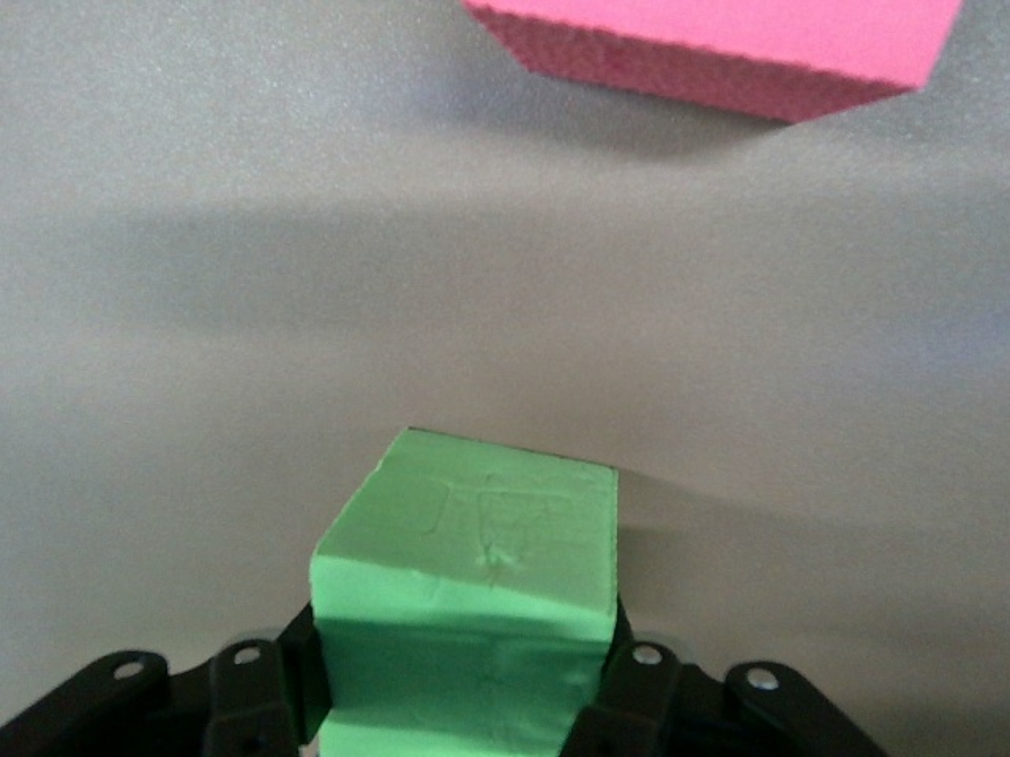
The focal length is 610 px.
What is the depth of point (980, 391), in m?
0.14
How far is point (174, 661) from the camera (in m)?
0.22
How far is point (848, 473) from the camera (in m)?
0.15
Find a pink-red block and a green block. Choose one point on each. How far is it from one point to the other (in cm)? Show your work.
Pink-red block: pixel (774, 59), depth ≈ 7.5 cm
Green block: pixel (464, 571), depth ≈ 11.7 cm
Difference in the image plane ≈ 8.6 cm
Depth difference = 11.7 - 7.5 = 4.2 cm
Distance = sqrt(difference in the image plane^2 + depth difference^2) = sqrt(8.6^2 + 4.2^2) = 9.6 cm
